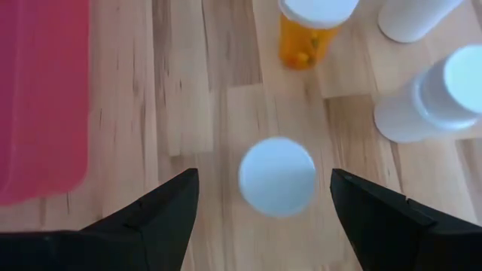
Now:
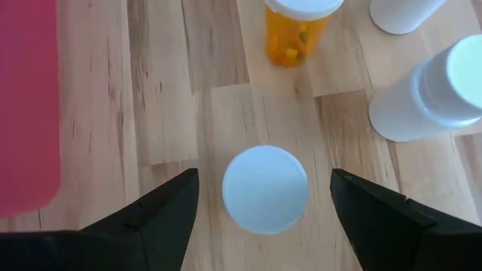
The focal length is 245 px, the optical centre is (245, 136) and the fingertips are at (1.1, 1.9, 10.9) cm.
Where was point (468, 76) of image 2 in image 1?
[464, 83]
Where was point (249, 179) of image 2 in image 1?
[265, 167]
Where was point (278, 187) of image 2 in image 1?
[290, 175]
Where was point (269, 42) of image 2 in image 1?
[282, 46]
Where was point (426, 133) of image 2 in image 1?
[426, 136]
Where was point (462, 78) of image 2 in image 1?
[459, 85]
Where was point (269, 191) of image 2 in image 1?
[282, 178]
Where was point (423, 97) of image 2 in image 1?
[424, 102]
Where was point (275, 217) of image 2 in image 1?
[287, 201]
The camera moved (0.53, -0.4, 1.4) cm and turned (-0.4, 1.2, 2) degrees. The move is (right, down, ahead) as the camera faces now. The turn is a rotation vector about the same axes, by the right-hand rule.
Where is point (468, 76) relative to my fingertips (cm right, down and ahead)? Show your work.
In image 1: (464, 83)
Lens distortion: small
Without the rotation = (464, 83) rotated by (0.4, -1.2, -2) degrees = (453, 75)
Disparity in x = 453 - 468 = -15 px
Pixels from centre = 453 - 245 = 208 px
Depth = (focal length * move right - pixels from centre * move ahead) / disparity = (245 * 0.53 - 208 * 1.4) / (-15) = (129.85 - 291.2) / (-15) = -161.35 / (-15) = 10.8 cm
Right of the camera ~ 10.0 cm
Down from the camera ~ -2.6 cm
From the fingertips = (right, down, depth) - fingertips = (10.0, -2.6, 10.8) - (1.1, 1.9, 10.9) = (8.9, -4.5, -0.1) cm
Is that point where the fingertips would close? no
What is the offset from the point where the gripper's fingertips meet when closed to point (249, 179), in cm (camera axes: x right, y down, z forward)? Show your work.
In image 1: (265, 167)
Lens distortion: small
Without the rotation = (265, 167) rotated by (0.4, -1.2, -2) degrees = (261, 165)
Disparity in y = 165 - 179 = -14 px
Pixels from centre = 165 - 136 = 29 px
Depth = (focal length * move down - pixels from centre * move ahead) / disparity = (245 * (-0.4) - 29 * 1.4) / (-14) = (-98 - 40.6) / (-14) = -138.6 / (-14) = 9.9 cm
Right of the camera = (x - centre x) * depth / focal length = (249 - 245) * 9.9 / 245 = 0.2 cm
Down from the camera = (y - centre y) * depth / focal length = (179 - 136) * 9.9 / 245 = 1.7 cm
From the fingertips = (right, down, depth) - fingertips = (0.2, 1.7, 9.9) - (1.1, 1.9, 10.9) = (-0.9, -0.2, -1.0) cm
Is that point where the fingertips would close? yes
